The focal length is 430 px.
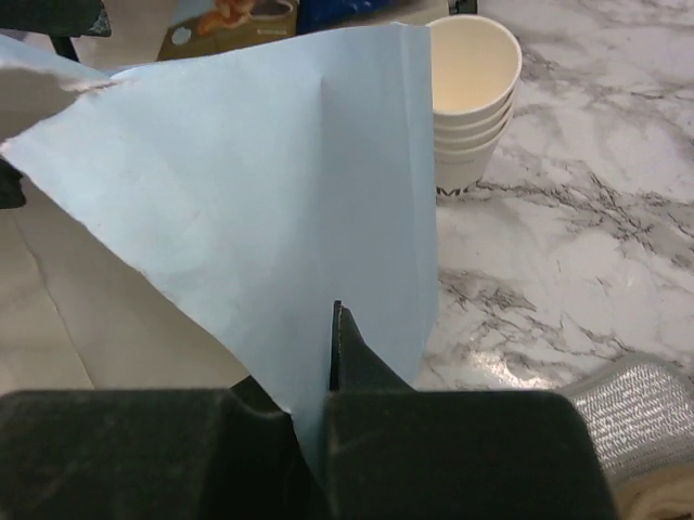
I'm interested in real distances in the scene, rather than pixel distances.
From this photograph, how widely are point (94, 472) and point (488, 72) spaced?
0.35 m

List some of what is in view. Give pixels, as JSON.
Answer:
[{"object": "blue sheet", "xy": [272, 195]}]

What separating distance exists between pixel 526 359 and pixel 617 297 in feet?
0.33

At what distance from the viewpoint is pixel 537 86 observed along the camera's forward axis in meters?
0.47

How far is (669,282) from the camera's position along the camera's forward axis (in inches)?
15.02

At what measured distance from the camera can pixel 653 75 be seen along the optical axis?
449mm

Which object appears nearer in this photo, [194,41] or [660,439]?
[660,439]

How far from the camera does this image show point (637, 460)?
0.33 metres

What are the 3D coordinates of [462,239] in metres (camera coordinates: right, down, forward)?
(0.113, -0.022, 0.427)

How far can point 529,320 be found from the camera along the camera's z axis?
15.43 inches

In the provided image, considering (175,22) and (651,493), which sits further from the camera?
(175,22)

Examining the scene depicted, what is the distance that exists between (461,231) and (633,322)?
173 millimetres

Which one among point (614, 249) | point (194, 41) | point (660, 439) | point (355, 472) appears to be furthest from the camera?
point (194, 41)

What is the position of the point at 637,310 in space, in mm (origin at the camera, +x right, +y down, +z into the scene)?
(258, 43, 379)

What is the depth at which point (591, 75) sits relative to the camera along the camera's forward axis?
0.46 metres

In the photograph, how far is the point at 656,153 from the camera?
1.383 ft

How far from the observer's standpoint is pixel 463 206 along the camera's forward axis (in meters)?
0.44

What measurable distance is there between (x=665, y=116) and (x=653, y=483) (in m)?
0.35
